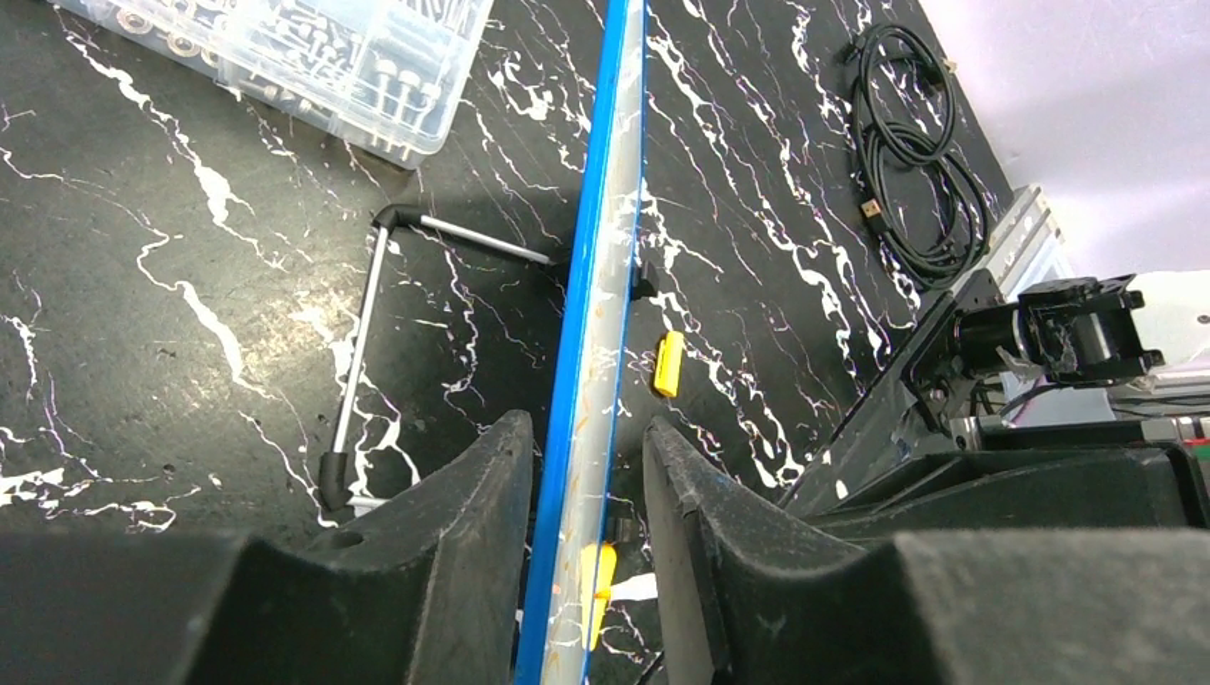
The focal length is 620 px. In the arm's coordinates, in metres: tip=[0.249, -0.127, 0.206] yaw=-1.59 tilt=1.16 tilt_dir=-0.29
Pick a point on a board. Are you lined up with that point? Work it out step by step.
Board: pixel (578, 356)
Where the gripper would land if lowered straight down: (579, 422)
Offset right in the picture ≈ -0.003 m
Offset up in the picture ≈ 0.016 m
Picture right, in the arm's axes = (cos(yaw), sin(yaw)) = (cos(-1.59), sin(-1.59)) = (-0.019, -1.000)
Picture up, in the arm's axes = (-sin(yaw), cos(yaw)) = (1.000, -0.019)
Move = offset right × picture right + offset up × picture up = -0.003 × (-0.019, -1.000) + 0.016 × (1.000, -0.019) = (0.016, 0.003) m
Goal = tip + move = (0.249, -0.127) + (0.016, 0.003) = (0.265, -0.124) m
Length of the move = √(0.016² + 0.003²) = 0.016 m
Lined up (within 0.02 m)? 0.016 < 0.02, so yes
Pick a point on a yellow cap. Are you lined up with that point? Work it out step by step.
Yellow cap: pixel (667, 361)
Where the gripper would land if lowered straight down: (579, 422)
Offset right in the picture ≈ 0.169 m
Offset up in the picture ≈ 0.061 m
Picture right, in the arm's axes = (cos(yaw), sin(yaw)) = (cos(-1.59), sin(-1.59)) = (-0.019, -1.000)
Picture up, in the arm's axes = (-sin(yaw), cos(yaw)) = (1.000, -0.019)
Move = offset right × picture right + offset up × picture up = 0.169 × (-0.019, -1.000) + 0.061 × (1.000, -0.019) = (0.058, -0.170) m
Goal = tip + move = (0.249, -0.127) + (0.058, -0.170) = (0.307, -0.297) m
Length of the move = √(0.058² + (-0.170)²) = 0.180 m
Lined up (within 0.02 m)? 0.180 ≥ 0.02, so no
